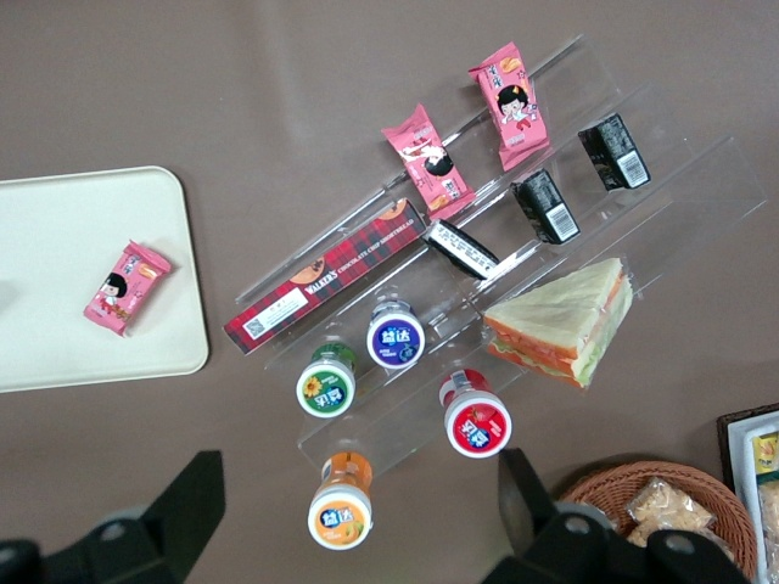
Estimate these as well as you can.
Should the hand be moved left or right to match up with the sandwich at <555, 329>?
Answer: right
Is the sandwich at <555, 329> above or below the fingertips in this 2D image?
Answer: above
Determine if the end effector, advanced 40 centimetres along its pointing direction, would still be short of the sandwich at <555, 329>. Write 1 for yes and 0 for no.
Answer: 0
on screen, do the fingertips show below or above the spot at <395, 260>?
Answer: below
